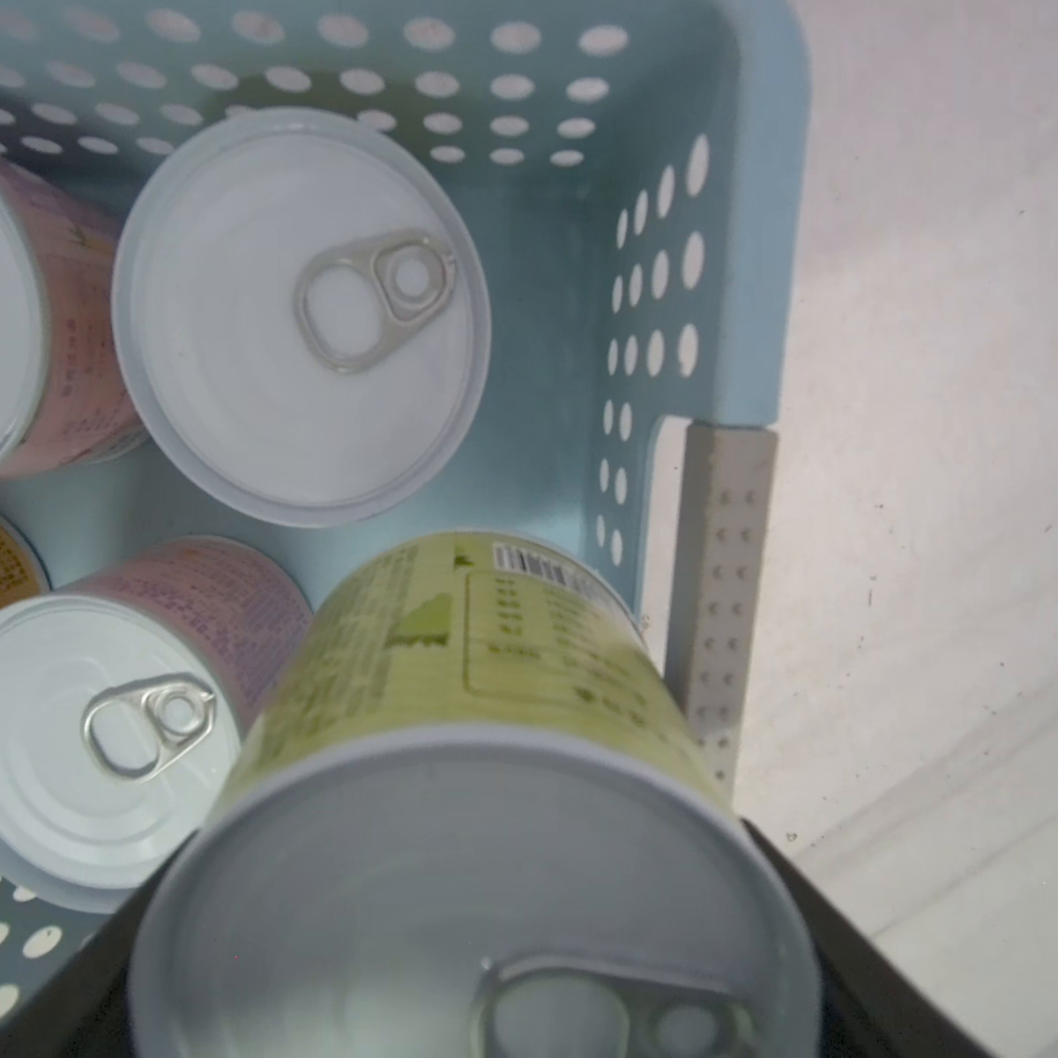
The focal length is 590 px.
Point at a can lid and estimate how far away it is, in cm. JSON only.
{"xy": [301, 280], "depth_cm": 11.9}
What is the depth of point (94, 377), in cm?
14.2
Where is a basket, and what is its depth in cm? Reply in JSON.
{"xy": [607, 126], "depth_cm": 13.3}
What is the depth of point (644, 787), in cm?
6.1
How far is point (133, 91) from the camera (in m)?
0.127
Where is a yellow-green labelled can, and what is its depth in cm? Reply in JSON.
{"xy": [471, 629], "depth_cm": 7.6}
